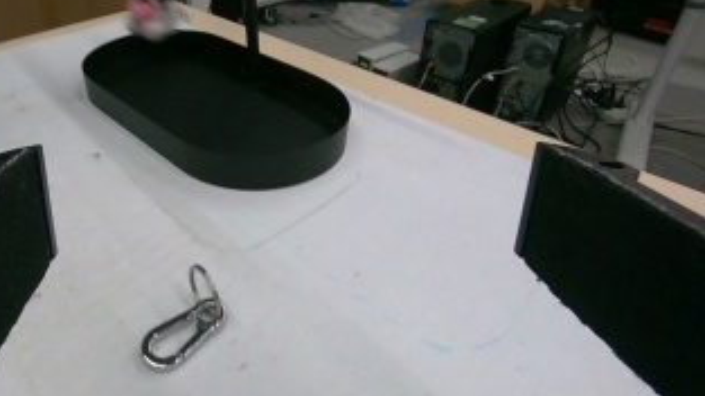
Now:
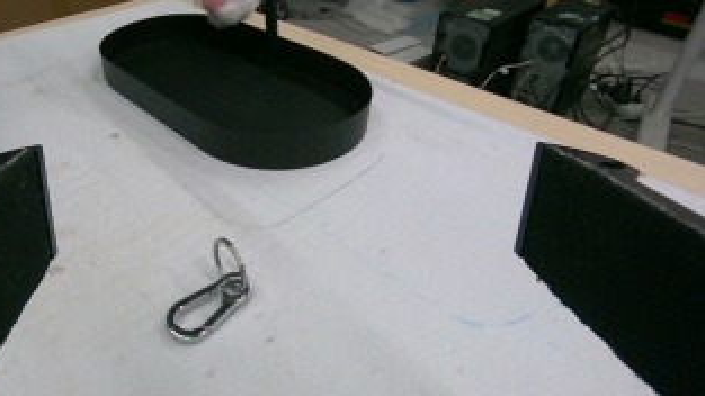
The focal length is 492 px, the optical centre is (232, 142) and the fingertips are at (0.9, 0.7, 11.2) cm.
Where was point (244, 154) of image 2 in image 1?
[223, 174]
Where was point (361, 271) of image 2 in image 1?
[335, 294]
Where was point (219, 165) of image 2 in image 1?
[198, 186]
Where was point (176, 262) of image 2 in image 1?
[153, 287]
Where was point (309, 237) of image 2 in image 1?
[285, 260]
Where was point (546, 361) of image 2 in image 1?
[511, 385]
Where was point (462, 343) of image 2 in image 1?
[431, 367]
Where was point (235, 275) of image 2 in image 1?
[210, 300]
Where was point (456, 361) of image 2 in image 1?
[424, 386]
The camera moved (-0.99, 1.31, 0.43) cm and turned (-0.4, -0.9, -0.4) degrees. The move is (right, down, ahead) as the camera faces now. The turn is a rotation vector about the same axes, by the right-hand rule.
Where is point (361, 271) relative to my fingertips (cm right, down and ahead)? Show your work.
Match in image 1: (335, 294)
Lens distortion: small, but the shift is too small to rely on once the turn is undone
Depth ≈ 26.8 cm
Right of the camera = (x − centre x) × depth / focal length = (361 − 232) × 26.8 / 492 = 7.0 cm
Down from the camera = (y − centre y) × depth / focal length = (271 − 142) × 26.8 / 492 = 7.0 cm
From the fingertips = (right, down, depth) − fingertips = (7.0, 7.0, 26.8) − (0.9, 0.7, 11.2) = (6.1, 6.3, 15.6) cm
If I closed now, would that point be between the fingertips? no
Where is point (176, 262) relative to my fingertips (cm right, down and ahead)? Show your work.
Match in image 1: (153, 287)
Lens distortion: small, but the shift is too small to rely on once the turn is undone
Depth ≈ 27.9 cm
Right of the camera = (x − centre x) × depth / focal length = (176 − 232) × 27.9 / 492 = -3.2 cm
Down from the camera = (y − centre y) × depth / focal length = (262 − 142) × 27.9 / 492 = 6.8 cm
From the fingertips = (right, down, depth) − fingertips = (-3.2, 6.8, 27.9) − (0.9, 0.7, 11.2) = (-4.1, 6.1, 16.7) cm
If I closed now, would that point be between the fingertips? no
